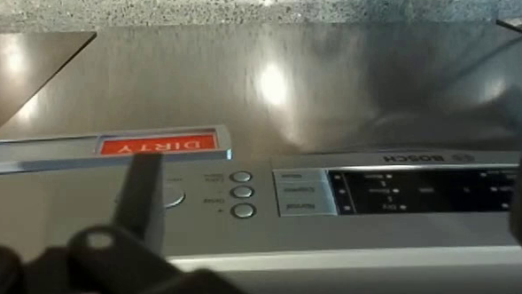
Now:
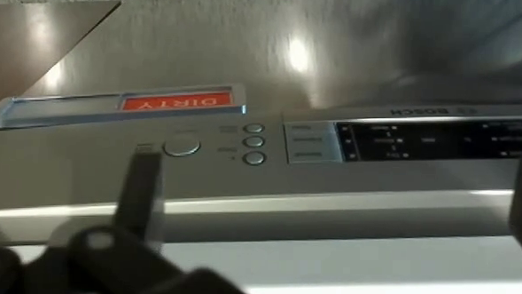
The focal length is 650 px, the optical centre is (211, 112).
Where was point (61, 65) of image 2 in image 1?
[35, 99]
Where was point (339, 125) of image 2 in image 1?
[332, 173]
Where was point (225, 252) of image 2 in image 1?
out of view
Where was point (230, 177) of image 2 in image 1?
[218, 232]
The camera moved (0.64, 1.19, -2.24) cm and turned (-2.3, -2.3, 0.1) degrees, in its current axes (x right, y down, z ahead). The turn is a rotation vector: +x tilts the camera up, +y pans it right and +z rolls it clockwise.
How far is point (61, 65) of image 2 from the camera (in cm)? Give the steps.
In image 1: (35, 99)
Lens distortion: small
Corrected for the turn = (35, 99) rotated by (2.3, 2.3, -0.1) degrees = (62, 73)
Parallax in y = 73 - 65 = 8 px, too small to triangulate
Depth by eye ≈ 62.5 cm
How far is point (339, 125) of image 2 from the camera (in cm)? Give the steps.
In image 1: (332, 173)
Lens distortion: small
Corrected for the turn = (332, 173) rotated by (2.3, 2.3, -0.1) degrees = (359, 147)
Parallax in y = 147 - 125 = 22 px
Pixels from centre = 147 - 112 = 35 px
Depth = (focal length · move down - pixels from centre · move ahead) / parallax = (650 · 1.19 - 35 · (-2.24)) / 22 = (773.5 - (-78.4)) / 22 = 851.9 / 22 = 38.7 cm
